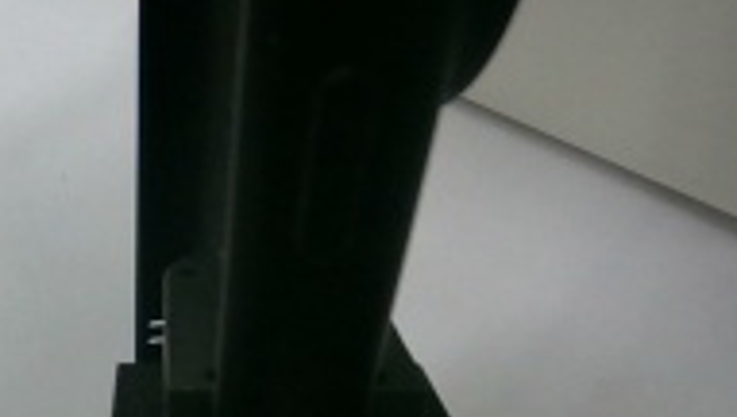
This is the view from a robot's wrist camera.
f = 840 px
distance from camera to the case at pixel x=299, y=148 - 5.8 cm
the case at pixel x=299, y=148 to the spot at pixel x=553, y=364 dist - 20.2 cm
viewer distance to the spot at pixel x=75, y=83 - 30.4 cm
range the spot at pixel x=75, y=83 to the spot at pixel x=40, y=55 - 2.3 cm
more remote of the spot at pixel x=264, y=322 and the spot at pixel x=623, y=63 - The spot at pixel x=623, y=63
the spot at pixel x=553, y=364 z distance from camera - 24.7 cm
the spot at pixel x=557, y=260 observed depth - 27.8 cm
measured depth of the spot at pixel x=40, y=55 - 31.3 cm
